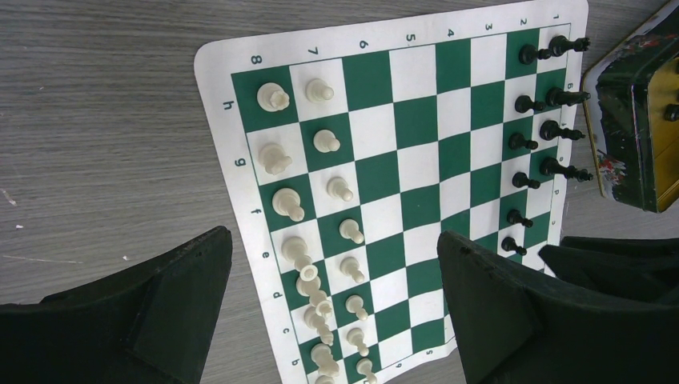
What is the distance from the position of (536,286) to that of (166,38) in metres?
0.210

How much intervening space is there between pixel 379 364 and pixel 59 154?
1.033ft

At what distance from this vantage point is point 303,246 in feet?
0.857

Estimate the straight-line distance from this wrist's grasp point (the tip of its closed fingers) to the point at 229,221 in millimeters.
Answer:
116

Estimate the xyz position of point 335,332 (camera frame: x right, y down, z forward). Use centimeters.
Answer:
(-0.4, 12.4, 30.9)

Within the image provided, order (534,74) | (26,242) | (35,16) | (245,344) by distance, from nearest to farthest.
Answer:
(35,16) → (26,242) → (245,344) → (534,74)

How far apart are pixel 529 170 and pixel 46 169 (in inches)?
15.02

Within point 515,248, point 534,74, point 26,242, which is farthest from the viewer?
point 515,248

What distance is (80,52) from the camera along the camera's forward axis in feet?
0.584

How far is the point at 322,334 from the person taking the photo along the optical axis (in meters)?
0.273

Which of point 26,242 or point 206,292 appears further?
point 26,242

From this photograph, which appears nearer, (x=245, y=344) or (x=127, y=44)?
(x=127, y=44)

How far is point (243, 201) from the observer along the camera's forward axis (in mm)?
238

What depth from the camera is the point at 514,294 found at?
0.084 metres

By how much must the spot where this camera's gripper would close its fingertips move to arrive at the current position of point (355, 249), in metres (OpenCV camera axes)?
(0.016, 0.028, 0.139)

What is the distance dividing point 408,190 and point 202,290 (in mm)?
205

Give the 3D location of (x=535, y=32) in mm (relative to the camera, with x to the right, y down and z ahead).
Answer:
(165, -137, 289)

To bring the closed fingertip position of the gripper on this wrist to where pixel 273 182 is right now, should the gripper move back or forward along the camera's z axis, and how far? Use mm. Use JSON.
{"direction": "forward", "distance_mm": 92}

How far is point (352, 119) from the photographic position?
0.250 metres

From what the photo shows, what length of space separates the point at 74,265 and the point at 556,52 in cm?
39.7

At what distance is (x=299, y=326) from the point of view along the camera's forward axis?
0.290 meters

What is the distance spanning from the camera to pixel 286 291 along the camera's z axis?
0.275 m

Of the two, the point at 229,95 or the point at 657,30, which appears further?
the point at 657,30

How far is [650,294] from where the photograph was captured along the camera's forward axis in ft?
0.743

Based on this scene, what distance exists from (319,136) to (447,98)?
0.112 metres

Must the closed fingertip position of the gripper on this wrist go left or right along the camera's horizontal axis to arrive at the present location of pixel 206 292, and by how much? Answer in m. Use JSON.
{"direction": "left", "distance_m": 0.044}

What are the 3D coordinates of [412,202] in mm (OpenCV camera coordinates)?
(62, 8, 296)
